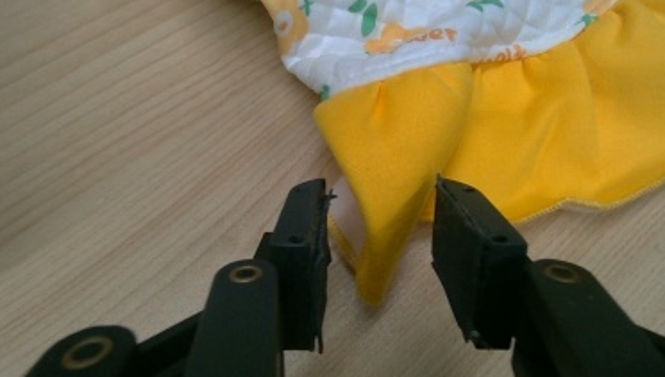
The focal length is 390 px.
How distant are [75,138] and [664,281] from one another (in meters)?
0.21

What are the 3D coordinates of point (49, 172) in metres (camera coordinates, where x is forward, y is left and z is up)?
(0.140, 0.102, 0.006)

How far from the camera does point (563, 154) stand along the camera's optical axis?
0.444ft

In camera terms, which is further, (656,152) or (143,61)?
(143,61)

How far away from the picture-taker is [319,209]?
0.09 m

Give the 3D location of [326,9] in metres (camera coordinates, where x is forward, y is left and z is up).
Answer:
(0.153, 0.002, 0.071)

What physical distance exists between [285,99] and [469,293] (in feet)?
0.35

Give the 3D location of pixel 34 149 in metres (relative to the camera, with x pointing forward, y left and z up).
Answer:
(0.144, 0.110, 0.015)

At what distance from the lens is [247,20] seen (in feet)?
0.56

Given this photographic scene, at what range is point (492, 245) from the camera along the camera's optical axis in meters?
0.07

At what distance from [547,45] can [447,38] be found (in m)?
0.04

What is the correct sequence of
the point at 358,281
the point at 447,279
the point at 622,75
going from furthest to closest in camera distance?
1. the point at 622,75
2. the point at 358,281
3. the point at 447,279

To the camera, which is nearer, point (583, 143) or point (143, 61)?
point (583, 143)

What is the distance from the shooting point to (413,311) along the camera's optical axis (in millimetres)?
119

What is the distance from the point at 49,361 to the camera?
0.05 metres

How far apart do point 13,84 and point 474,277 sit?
7.27 inches

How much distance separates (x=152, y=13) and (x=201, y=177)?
0.09 m

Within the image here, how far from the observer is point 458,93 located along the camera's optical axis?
130mm

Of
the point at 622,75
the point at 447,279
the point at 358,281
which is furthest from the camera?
the point at 622,75

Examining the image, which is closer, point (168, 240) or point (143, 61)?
point (168, 240)

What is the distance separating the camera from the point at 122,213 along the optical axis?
13.3 centimetres

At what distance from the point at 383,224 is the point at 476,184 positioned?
40mm

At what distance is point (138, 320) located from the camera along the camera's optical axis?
118mm
